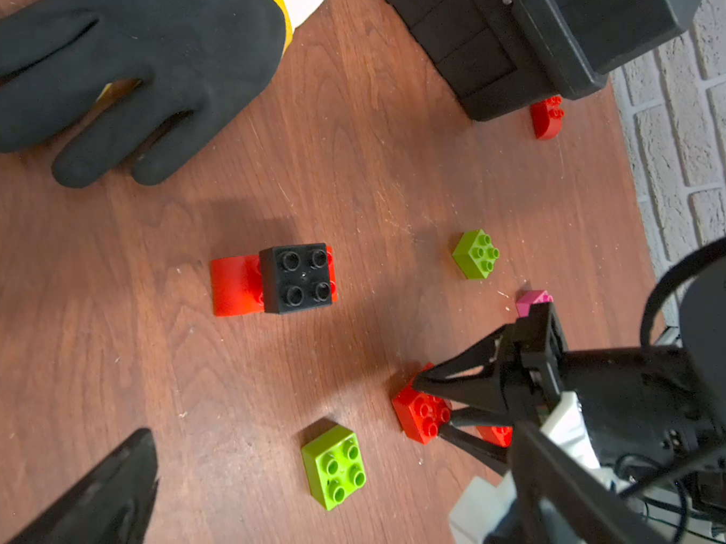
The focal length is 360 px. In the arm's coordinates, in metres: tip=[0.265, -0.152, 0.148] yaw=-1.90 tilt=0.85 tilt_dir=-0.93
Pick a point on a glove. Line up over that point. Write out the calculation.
Glove: pixel (182, 16)
Where the gripper would land: (208, 369)
Offset right in the picture ≈ -0.032 m
Offset up in the picture ≈ 0.192 m
Picture right, in the arm's axes = (cos(yaw), sin(yaw)) = (cos(-1.90), sin(-1.90)) = (-0.323, -0.946)
Picture up, in the arm's axes = (-sin(yaw), cos(yaw)) = (0.946, -0.323)
Move = offset right × picture right + offset up × picture up = -0.032 × (-0.323, -0.946) + 0.192 × (0.946, -0.323) = (0.192, -0.032) m
Goal = tip + move = (0.265, -0.152) + (0.192, -0.032) = (0.457, -0.184) m
Distance to move = √(0.192² + (-0.032)²) = 0.195 m
Lined up before moving (within 0.02 m)? 0.195 ≥ 0.02, so no
